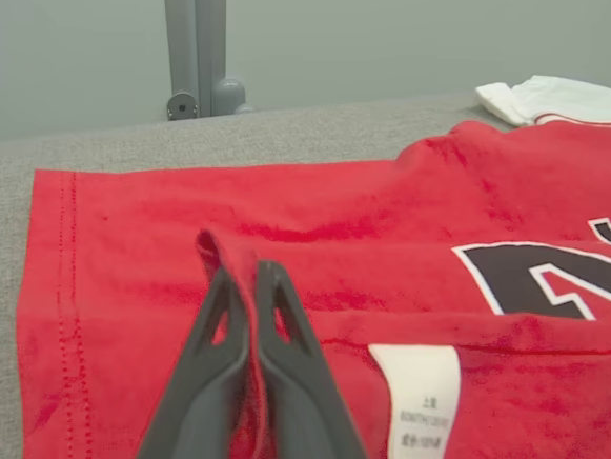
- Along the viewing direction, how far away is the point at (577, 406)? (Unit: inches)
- 6.0 in.
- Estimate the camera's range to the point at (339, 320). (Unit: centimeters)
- 14.9 cm.
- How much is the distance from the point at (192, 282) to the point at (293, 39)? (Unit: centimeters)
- 52.2 cm.
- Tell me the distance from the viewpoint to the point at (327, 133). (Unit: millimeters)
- 306 mm.
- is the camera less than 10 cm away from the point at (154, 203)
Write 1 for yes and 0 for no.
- 0
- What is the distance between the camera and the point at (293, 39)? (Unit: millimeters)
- 631 mm.
